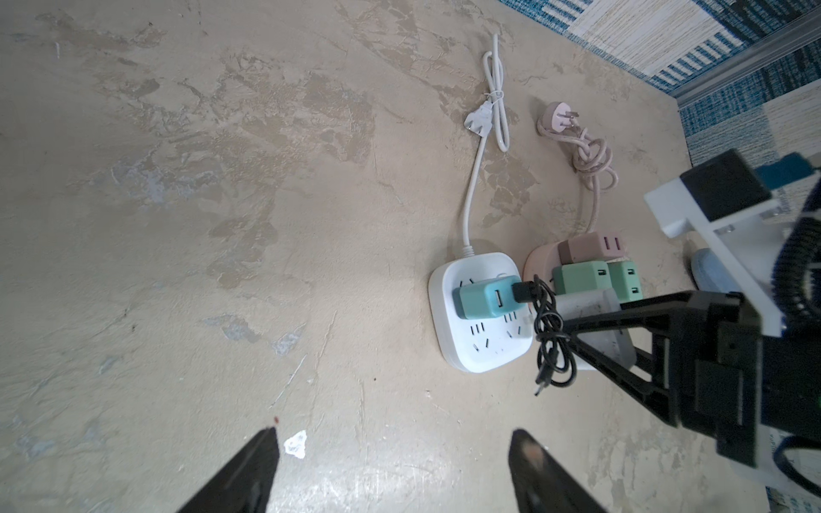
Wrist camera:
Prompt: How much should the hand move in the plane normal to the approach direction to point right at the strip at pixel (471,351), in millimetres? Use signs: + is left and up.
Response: -71, -104

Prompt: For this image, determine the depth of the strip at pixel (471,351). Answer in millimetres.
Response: 256

